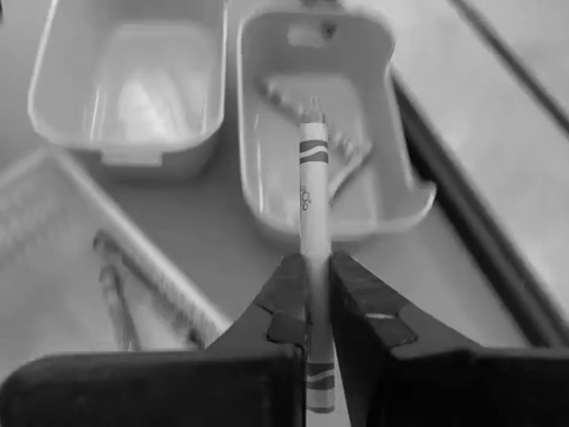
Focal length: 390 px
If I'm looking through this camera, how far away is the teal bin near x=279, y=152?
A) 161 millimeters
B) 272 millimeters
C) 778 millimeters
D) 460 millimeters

B

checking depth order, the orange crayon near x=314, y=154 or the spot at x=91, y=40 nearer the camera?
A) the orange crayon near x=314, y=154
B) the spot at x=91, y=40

A

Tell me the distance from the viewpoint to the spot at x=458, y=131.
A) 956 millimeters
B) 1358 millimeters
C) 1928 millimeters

B

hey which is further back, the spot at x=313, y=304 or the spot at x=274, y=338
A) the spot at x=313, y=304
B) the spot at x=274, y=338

A

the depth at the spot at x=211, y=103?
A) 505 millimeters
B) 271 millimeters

B

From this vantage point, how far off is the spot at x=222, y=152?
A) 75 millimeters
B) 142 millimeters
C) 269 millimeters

C

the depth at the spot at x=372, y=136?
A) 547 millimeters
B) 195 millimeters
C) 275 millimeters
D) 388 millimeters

C

